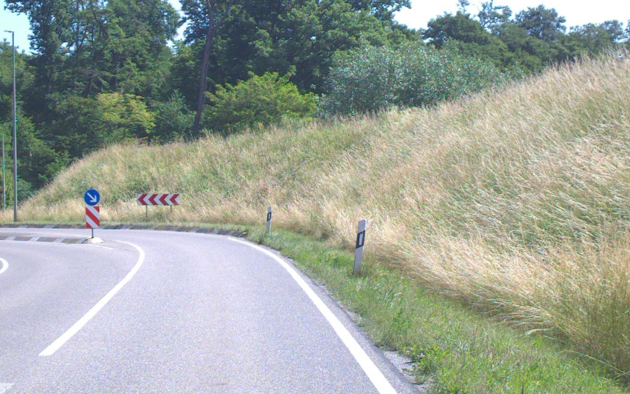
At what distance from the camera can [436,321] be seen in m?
15.8

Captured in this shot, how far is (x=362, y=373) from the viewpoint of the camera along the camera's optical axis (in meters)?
12.4

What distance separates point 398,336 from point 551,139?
18.8 metres

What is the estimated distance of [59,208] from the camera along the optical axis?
3136 inches

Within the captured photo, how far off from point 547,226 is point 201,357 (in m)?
9.95

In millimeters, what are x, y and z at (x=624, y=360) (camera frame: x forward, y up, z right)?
(13698, -1458, 2781)

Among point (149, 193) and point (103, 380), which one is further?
point (149, 193)

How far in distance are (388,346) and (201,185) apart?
5753 cm

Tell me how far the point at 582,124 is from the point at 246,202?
104 feet

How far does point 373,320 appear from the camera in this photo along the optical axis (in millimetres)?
16966

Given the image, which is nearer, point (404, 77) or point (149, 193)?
point (149, 193)

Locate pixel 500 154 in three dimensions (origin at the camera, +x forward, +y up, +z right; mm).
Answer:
(33343, 923, 4060)

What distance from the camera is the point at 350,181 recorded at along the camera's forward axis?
53.7 metres

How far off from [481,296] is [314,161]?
43.8m

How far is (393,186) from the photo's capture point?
45680 mm

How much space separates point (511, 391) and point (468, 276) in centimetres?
1095

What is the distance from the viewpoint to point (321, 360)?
13.4 m

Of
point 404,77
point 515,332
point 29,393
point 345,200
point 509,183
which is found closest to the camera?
point 29,393

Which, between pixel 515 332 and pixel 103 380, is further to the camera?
pixel 515 332

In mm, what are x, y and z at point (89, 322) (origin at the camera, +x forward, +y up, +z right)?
(17778, -1468, -2655)

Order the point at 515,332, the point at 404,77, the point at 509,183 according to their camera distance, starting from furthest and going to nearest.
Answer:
the point at 404,77
the point at 509,183
the point at 515,332

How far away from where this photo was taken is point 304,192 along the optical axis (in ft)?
192

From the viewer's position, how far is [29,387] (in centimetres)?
1178
